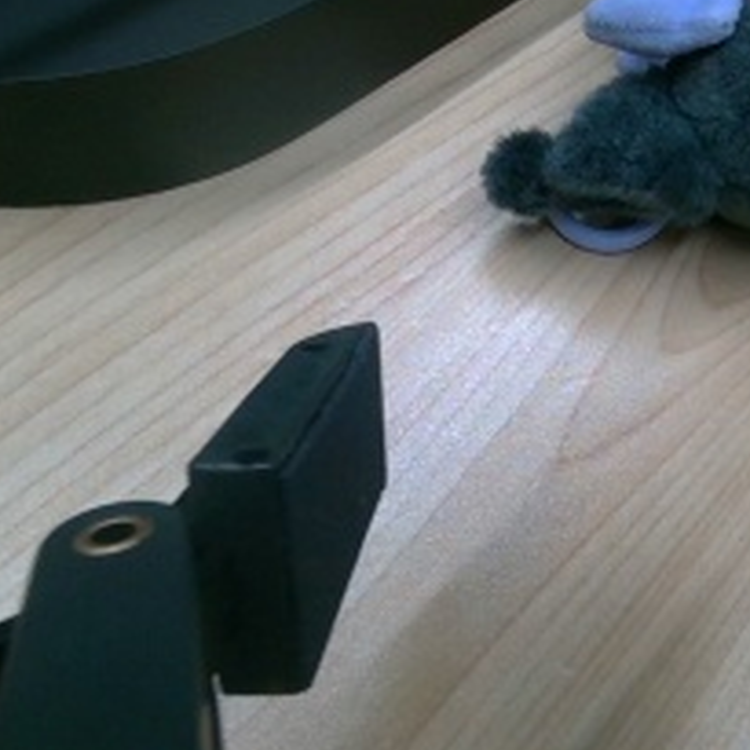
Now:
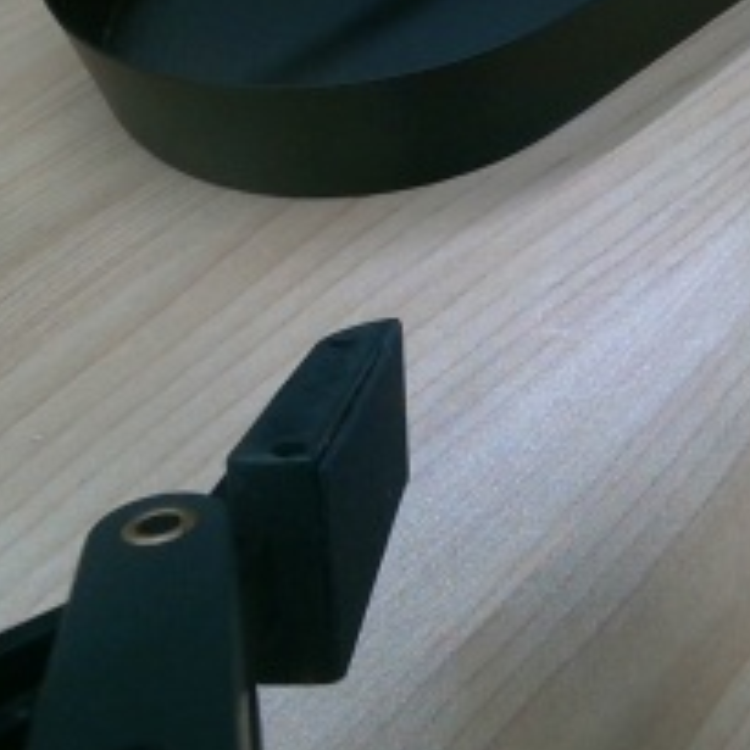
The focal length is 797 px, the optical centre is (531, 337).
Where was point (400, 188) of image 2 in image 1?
[120, 196]
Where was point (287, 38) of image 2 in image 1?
[10, 25]
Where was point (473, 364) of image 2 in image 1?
[178, 392]
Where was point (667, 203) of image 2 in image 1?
[412, 214]
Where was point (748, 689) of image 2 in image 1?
[435, 742]
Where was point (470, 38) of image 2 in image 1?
[220, 33]
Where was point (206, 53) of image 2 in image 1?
out of view
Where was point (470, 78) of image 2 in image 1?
[184, 78]
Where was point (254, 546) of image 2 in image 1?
on the gripper
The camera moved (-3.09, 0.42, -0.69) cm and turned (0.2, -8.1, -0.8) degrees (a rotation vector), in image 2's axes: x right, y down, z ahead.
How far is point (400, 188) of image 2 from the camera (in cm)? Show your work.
In image 1: (120, 196)
Lens distortion: small
Corrected for the turn = (120, 196) rotated by (-0.2, 8.1, 0.8) degrees = (256, 202)
Shift in x = 256 − 400 = -144 px
Pixels from centre = 256 − 531 = -275 px
Depth = (focal length × move right − pixels from centre × move ahead) ÷ shift = (797 × (-3.09) − (-275) × (-0.69)) ÷ (-144) = (-2462.73 − 189.75) ÷ (-144) = -2652.48 ÷ (-144) = 18.4 cm
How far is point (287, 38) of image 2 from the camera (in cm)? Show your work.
In image 1: (10, 25)
Lens distortion: small
Corrected for the turn = (10, 25) rotated by (-0.2, 8.1, 0.8) degrees = (163, 46)
Shift in x = 163 − 287 = -124 px
Pixels from centre = 163 − 531 = -368 px
Depth = (focal length × move right − pixels from centre × move ahead) ÷ shift = (797 × (-3.09) − (-368) × (-0.69)) ÷ (-124) = (-2462.73 − 253.92) ÷ (-124) = -2716.65 ÷ (-124) = 21.9 cm
